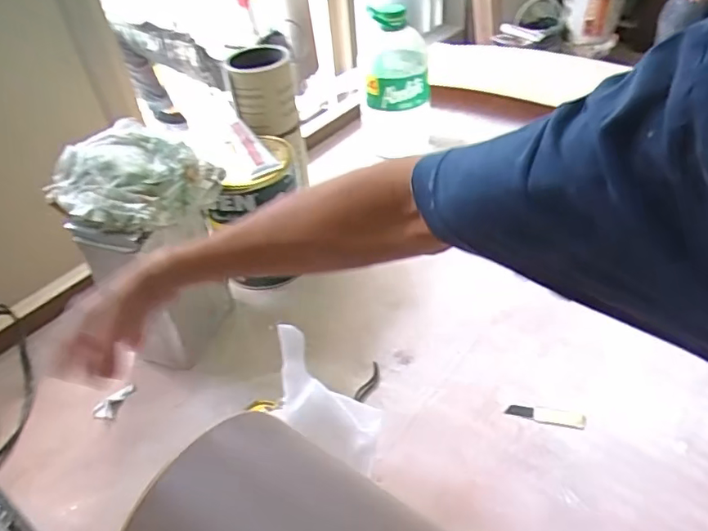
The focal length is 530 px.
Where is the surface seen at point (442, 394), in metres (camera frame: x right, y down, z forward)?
(0.125, 0.182, 0.751)

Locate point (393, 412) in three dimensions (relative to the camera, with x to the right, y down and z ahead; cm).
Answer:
(5.4, 20.1, 72.7)

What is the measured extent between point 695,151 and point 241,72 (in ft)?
2.423

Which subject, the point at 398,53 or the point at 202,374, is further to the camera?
the point at 398,53

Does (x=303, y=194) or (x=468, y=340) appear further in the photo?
(x=468, y=340)

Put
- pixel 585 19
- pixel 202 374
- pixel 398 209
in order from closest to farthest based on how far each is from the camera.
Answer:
pixel 398 209 → pixel 202 374 → pixel 585 19

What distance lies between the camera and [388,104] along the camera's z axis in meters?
1.064

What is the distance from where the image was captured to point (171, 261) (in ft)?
1.464

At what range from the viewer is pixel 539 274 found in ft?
1.050

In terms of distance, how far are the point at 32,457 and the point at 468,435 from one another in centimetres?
58.0

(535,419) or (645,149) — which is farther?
(535,419)

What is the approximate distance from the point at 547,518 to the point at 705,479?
202 millimetres

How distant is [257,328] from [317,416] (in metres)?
0.289

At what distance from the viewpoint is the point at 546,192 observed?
265mm

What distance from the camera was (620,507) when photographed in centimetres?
62.0

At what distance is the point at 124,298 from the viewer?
46.8 centimetres

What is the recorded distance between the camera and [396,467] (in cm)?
67.0

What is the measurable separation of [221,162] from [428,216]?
198.3 cm

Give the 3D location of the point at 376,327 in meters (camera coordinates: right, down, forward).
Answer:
(0.036, 0.099, 0.846)

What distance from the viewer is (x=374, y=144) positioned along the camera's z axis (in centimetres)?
118.5

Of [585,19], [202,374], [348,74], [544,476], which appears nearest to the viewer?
[544,476]

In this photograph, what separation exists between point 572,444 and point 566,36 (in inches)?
63.72

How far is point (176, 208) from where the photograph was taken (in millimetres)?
692
